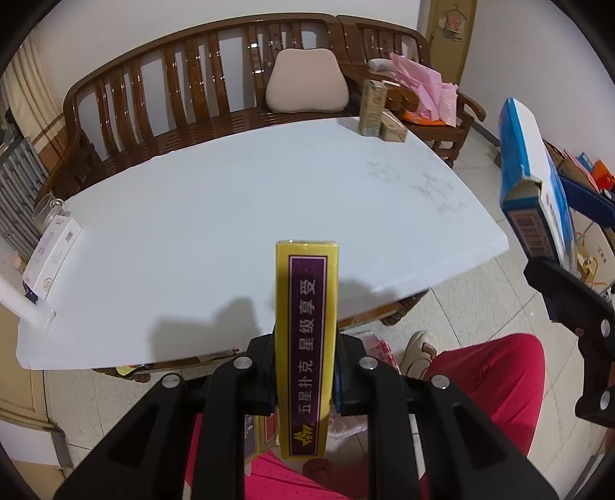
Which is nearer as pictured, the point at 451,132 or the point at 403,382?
the point at 403,382

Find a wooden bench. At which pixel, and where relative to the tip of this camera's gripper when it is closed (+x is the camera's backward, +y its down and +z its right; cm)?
[200,92], offset (-79.6, -90.9, -55.4)

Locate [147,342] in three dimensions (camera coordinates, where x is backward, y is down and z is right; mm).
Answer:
(-240, 108, -203)

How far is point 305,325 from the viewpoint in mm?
69

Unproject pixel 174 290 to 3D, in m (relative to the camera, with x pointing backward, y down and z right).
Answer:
(-0.280, 0.042, -0.176)

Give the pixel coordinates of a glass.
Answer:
(48, 210)

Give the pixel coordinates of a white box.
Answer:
(52, 254)

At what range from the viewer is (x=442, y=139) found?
1.039 m

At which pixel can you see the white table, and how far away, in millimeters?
[238,200], 366 millimeters

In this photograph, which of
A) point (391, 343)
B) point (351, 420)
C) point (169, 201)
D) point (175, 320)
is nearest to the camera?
point (175, 320)

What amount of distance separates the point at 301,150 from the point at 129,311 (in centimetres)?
42.5

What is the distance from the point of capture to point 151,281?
28.5cm

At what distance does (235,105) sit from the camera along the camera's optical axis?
110.4 centimetres

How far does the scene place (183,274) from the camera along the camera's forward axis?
0.293 meters

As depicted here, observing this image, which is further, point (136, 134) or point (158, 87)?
point (136, 134)

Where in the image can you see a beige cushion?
(306, 83)

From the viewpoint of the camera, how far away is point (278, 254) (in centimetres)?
6.8

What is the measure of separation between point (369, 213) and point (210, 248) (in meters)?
0.243

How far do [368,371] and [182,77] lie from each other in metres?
1.469

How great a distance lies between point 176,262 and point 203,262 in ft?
0.153

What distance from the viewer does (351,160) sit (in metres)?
0.427

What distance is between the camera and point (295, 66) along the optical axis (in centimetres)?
89.9
